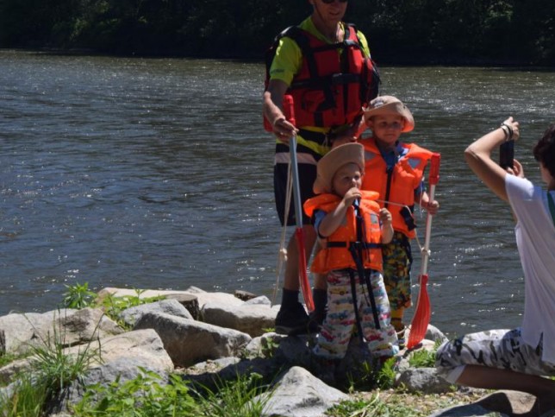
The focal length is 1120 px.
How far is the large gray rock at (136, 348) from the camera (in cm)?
557.8
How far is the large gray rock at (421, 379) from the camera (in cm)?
519.1
